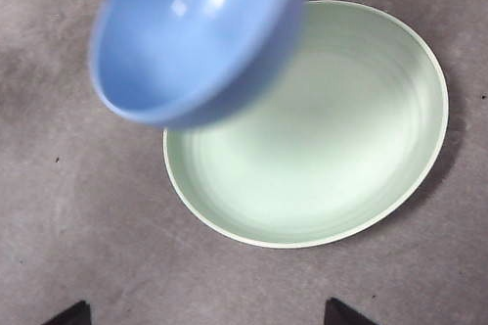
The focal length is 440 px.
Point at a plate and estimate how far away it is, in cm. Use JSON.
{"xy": [317, 141], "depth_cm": 32.8}
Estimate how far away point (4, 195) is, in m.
0.41
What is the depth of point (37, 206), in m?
0.40
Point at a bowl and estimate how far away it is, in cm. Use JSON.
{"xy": [195, 48], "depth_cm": 30.9}
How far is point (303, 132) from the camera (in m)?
0.34
